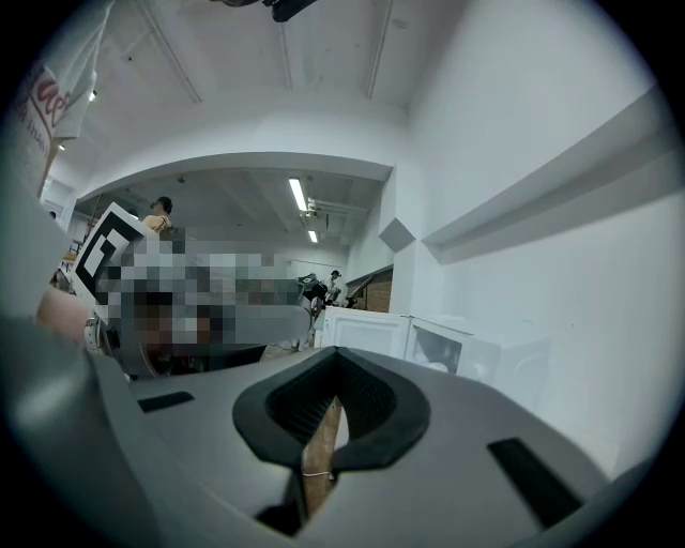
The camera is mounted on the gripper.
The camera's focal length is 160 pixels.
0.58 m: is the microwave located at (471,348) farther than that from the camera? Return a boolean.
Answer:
False
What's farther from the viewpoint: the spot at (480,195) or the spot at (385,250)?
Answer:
The spot at (385,250)
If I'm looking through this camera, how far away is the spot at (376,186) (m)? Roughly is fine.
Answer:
3.1 m
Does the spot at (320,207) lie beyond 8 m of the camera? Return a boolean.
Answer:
False
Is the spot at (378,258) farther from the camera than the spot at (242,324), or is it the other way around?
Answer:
The spot at (378,258)
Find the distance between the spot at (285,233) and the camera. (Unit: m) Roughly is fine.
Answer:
5.7 m
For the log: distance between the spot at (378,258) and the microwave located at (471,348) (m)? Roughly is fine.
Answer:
2.1 m
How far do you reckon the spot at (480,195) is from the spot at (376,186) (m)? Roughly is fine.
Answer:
3.0 m
